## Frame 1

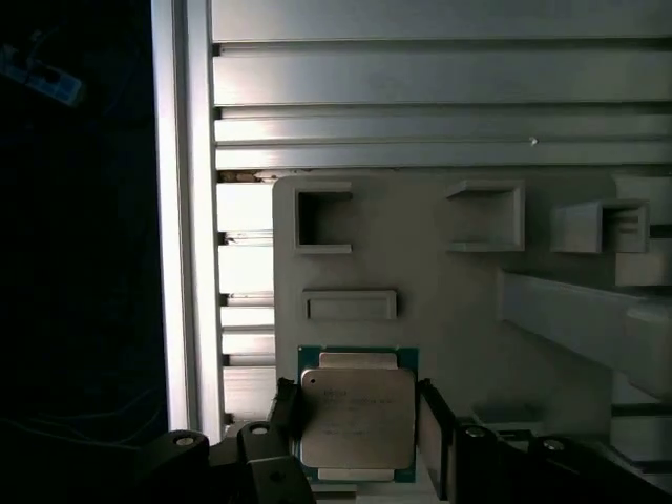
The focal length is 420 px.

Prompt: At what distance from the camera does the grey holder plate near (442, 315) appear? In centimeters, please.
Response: 26.2

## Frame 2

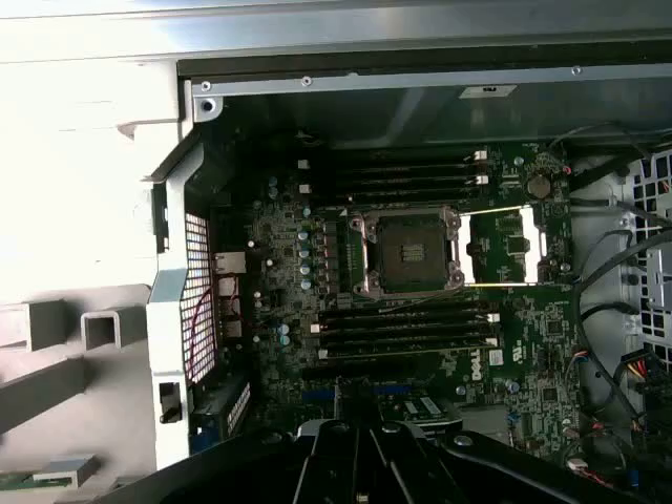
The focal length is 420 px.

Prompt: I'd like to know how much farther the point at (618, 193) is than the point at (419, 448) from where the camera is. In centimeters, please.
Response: 27.9

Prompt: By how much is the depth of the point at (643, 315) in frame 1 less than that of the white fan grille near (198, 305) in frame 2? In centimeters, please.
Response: 11.3

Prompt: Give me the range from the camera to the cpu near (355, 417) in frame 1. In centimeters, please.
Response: 15.0

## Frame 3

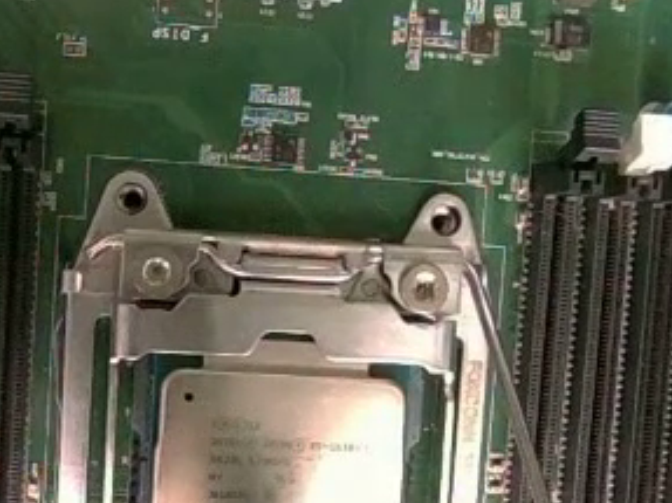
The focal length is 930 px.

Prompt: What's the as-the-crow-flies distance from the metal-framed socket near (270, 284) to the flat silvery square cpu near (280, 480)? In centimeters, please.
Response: 3.4

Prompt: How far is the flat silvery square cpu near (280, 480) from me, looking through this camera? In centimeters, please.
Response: 15.8

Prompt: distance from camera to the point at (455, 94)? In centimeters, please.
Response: 17.5

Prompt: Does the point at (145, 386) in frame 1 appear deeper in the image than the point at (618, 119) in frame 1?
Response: yes

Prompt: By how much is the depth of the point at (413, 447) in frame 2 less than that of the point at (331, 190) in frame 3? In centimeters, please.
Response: 6.6

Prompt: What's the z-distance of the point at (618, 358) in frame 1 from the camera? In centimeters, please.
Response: 14.3

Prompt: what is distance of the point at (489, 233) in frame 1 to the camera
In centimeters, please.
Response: 25.6

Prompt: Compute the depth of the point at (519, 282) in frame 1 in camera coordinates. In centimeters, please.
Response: 23.6

